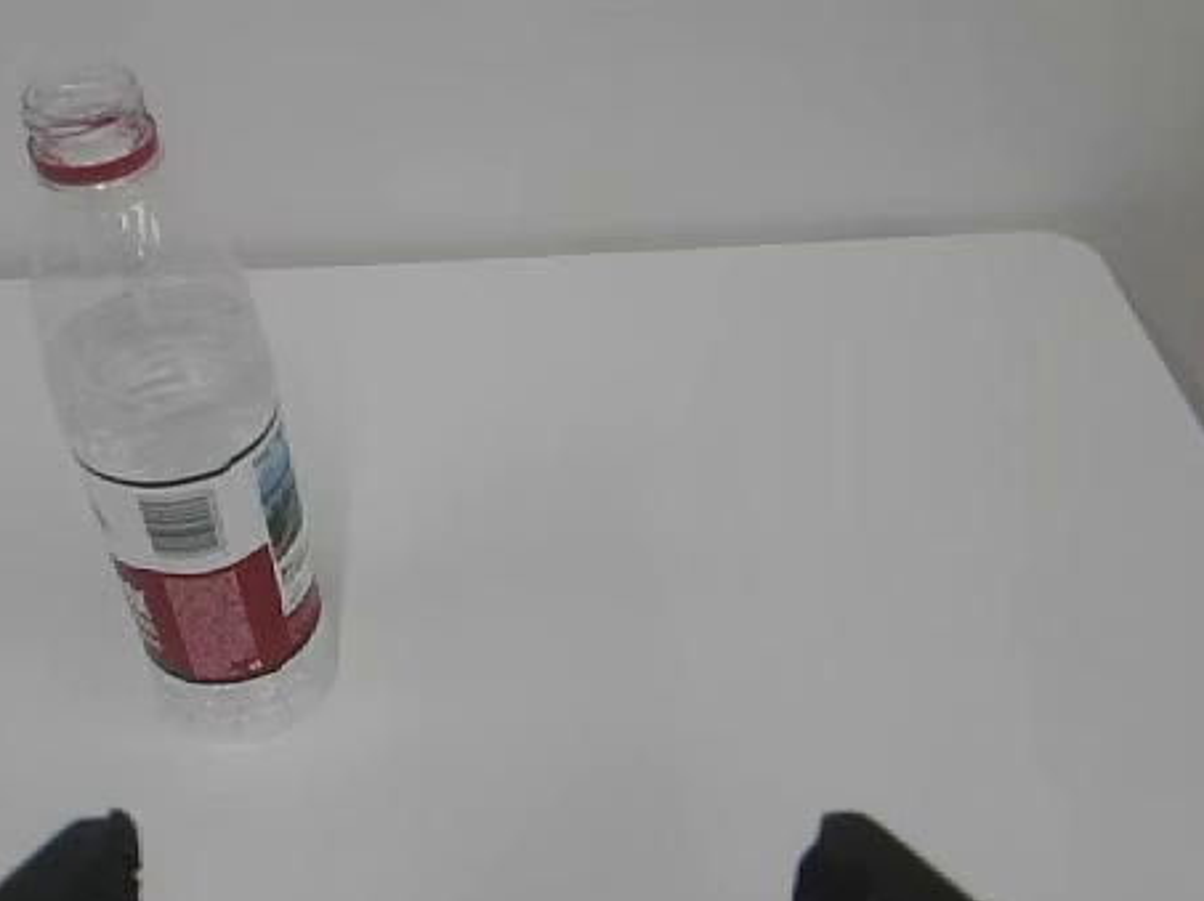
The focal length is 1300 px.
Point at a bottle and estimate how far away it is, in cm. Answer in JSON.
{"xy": [158, 365], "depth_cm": 34.9}
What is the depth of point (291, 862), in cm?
41.6
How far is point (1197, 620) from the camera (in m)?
0.467
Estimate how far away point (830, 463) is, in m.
0.534
